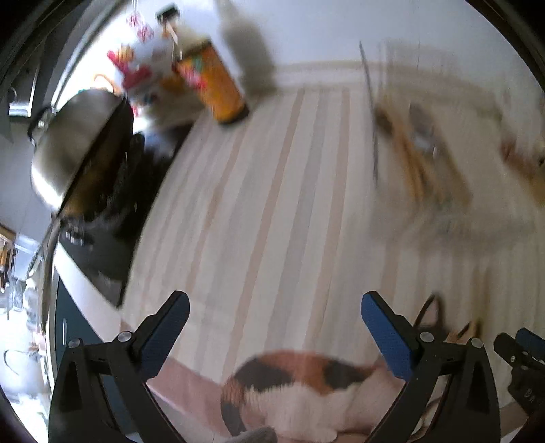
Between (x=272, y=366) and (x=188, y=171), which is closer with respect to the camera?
(x=272, y=366)

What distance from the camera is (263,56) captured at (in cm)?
24.0

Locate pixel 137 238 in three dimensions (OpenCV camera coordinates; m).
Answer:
(-0.224, 0.008, 0.266)

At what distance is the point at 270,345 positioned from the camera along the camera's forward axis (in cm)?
17.8

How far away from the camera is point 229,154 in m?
0.27

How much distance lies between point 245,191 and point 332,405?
0.25 m

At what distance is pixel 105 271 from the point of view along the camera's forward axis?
26.6 centimetres

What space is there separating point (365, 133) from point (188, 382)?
37.8cm

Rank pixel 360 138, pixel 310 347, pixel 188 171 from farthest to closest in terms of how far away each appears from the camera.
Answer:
pixel 188 171
pixel 360 138
pixel 310 347

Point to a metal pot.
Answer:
[78, 143]

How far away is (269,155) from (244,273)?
14.6 centimetres

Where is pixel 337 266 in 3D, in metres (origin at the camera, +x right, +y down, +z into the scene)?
(0.053, 0.031, 0.186)

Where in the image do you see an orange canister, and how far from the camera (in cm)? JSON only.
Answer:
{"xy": [218, 85], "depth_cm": 22.3}

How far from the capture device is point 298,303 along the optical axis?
0.18 metres

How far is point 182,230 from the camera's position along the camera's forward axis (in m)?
0.25

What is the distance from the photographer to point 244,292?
200 millimetres

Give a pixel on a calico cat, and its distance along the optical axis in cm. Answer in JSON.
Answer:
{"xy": [307, 385], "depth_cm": 15.5}

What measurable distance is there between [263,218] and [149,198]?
21.0 centimetres

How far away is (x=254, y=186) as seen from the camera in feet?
0.78
